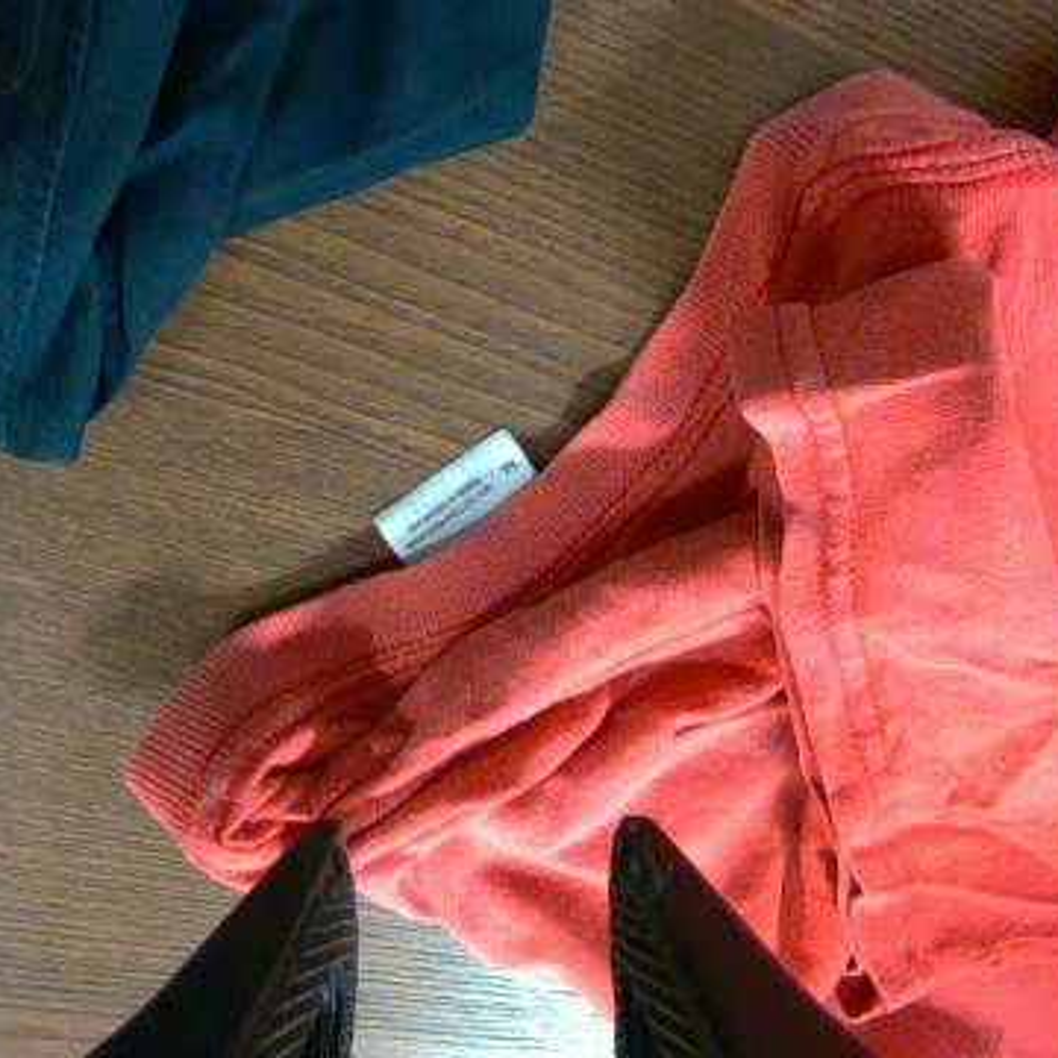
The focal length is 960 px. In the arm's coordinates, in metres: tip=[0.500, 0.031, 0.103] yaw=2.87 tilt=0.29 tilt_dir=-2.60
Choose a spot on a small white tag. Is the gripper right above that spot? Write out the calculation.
Small white tag: pixel (471, 486)
Going straight down, the gripper lands at: (387, 575)
Gap right in the picture ~ 0.018 m
Gap up in the picture ~ 0.017 m
Picture right, in the arm's axes = (cos(yaw), sin(yaw)) = (cos(2.87), sin(2.87)) = (-0.963, 0.268)
Picture up, in the arm's axes = (-sin(yaw), cos(yaw)) = (-0.268, -0.963)
Move = gap right * picture right + gap up * picture up = 0.018 * (-0.963, 0.268) + 0.017 * (-0.268, -0.963) = (-0.022, -0.012) m
Goal = tip + move = (0.500, 0.031) + (-0.022, -0.012) = (0.478, 0.019) m
Length of the move = sqrt((-0.022)**2 + (-0.012)**2) = 0.025 m
Lined up (within 0.02 m)? 0.025 >= 0.02, so no
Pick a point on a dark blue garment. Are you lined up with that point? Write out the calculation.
Dark blue garment: pixel (119, 127)
Going straight down, the gripper lands at: (387, 575)
Gap right in the picture ~ -0.041 m
Gap up in the picture ~ 0.079 m
Picture right, in the arm's axes = (cos(yaw), sin(yaw)) = (cos(2.87), sin(2.87)) = (-0.963, 0.268)
Picture up, in the arm's axes = (-sin(yaw), cos(yaw)) = (-0.268, -0.963)
Move = gap right * picture right + gap up * picture up = -0.041 * (-0.963, 0.268) + 0.079 * (-0.268, -0.963) = (0.018, -0.087) m
Goal = tip + move = (0.500, 0.031) + (0.018, -0.087) = (0.518, -0.056) m
Length of the move = sqrt(0.018**2 + (-0.087)**2) = 0.089 m
Lined up (within 0.02 m)? 0.089 >= 0.02, so no
